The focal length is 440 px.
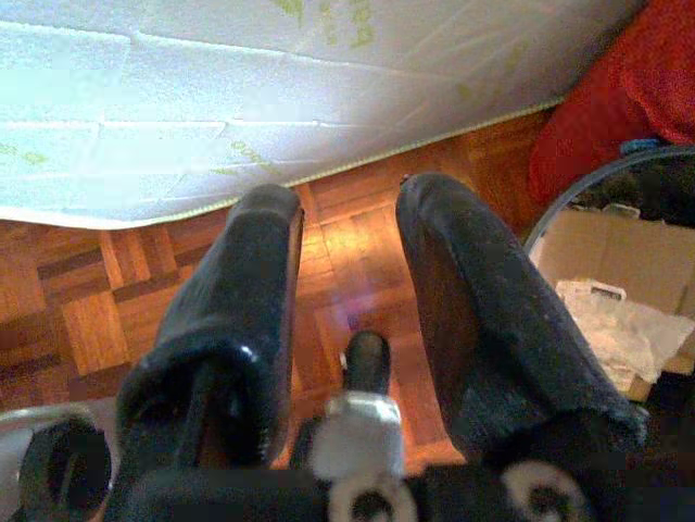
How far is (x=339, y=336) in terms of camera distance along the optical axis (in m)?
0.700

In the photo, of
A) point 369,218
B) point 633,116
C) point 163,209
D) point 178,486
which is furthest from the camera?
point 369,218

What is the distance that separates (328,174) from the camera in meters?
0.636

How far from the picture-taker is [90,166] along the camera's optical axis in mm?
350

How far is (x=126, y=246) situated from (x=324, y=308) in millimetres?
345

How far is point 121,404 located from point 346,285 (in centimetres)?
63.0

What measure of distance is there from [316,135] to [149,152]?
161 mm

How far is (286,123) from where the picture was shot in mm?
382

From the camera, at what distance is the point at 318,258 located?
70.4 centimetres

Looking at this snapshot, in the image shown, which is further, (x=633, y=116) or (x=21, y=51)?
(x=633, y=116)

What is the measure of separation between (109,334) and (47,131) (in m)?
0.548

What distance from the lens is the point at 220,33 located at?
230 mm

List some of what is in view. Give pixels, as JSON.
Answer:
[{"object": "cardboard box", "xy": [608, 273]}]

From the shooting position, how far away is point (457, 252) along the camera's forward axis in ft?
0.221

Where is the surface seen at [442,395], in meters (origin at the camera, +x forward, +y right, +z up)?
(0.079, 0.017, -0.025)

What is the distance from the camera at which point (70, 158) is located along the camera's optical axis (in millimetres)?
322

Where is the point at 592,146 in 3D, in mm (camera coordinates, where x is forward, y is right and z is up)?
(408, 228, 102)

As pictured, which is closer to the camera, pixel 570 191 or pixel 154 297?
pixel 570 191
